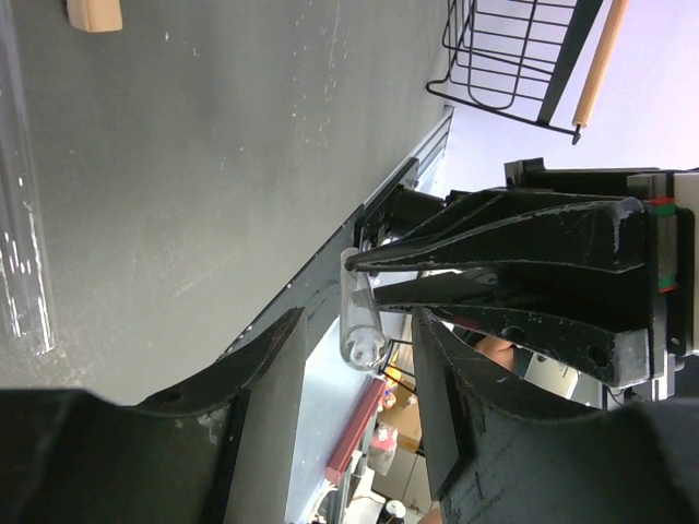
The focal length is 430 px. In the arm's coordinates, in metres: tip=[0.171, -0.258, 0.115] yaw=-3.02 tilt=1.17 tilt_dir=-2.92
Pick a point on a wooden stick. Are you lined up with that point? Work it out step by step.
Wooden stick: at (89, 15)
Where the gripper would land, going straight down: (130, 241)
Error right in the picture: about 0.013 m, ignoring height (the point only appears left of the landing spot because of the viewpoint)
Error up in the picture: about 0.084 m
Picture right, in the arm's axes = (cos(yaw), sin(yaw)) = (cos(-3.02), sin(-3.02)) = (-0.993, -0.121)
Picture up, in the arm's axes = (-sin(yaw), cos(yaw)) = (0.121, -0.993)
Move = error right * picture right + error up * picture up = 0.013 * (-0.993, -0.121) + 0.084 * (0.121, -0.993) = (-0.003, -0.085) m
Goal = tip + move = (0.171, -0.258) + (-0.003, -0.085) = (0.168, -0.343) m
Length of the move = sqrt((-0.003)^2 + (-0.085)^2) = 0.085 m
Lined up (within 0.02 m)? 0.085 >= 0.02, so no
